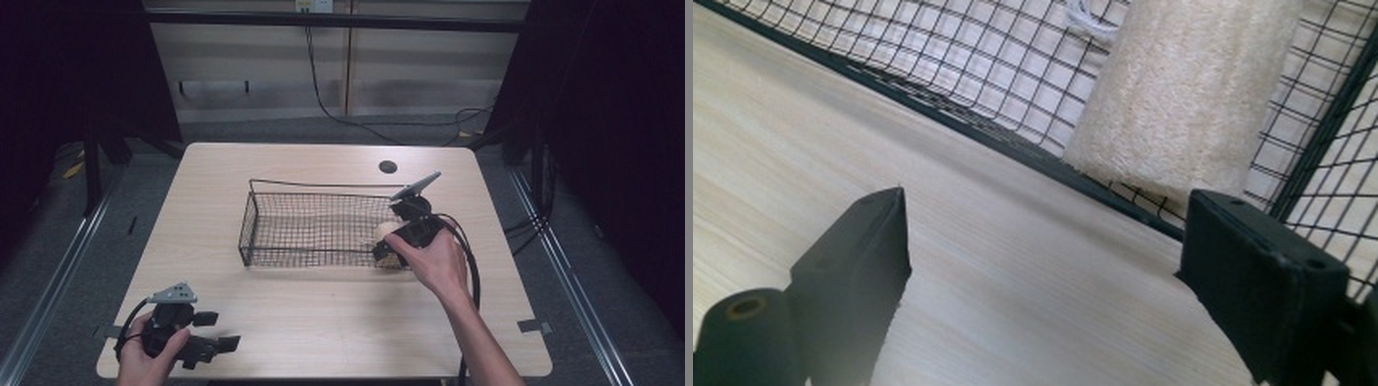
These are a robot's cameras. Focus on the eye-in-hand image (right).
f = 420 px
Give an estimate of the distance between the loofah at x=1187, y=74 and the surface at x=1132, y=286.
10.5 cm.

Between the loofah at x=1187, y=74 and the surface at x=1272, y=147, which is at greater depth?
The surface at x=1272, y=147.

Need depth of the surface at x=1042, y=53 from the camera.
20.8 cm.

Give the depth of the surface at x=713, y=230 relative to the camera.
24.0 cm.

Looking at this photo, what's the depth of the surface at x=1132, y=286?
20.1 cm.

